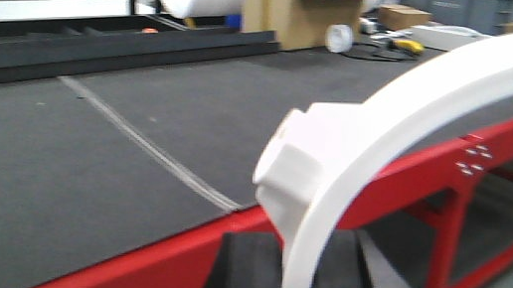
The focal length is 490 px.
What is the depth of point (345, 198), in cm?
9.7
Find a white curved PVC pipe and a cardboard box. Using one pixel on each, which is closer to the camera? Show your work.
White curved PVC pipe: pixel (327, 150), depth ≈ 10.1 cm
Cardboard box: pixel (396, 16), depth ≈ 219.2 cm
Compare the depths: 10.1 < 219.2
Closer: white curved PVC pipe
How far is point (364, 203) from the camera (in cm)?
90.1
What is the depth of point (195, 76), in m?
1.420
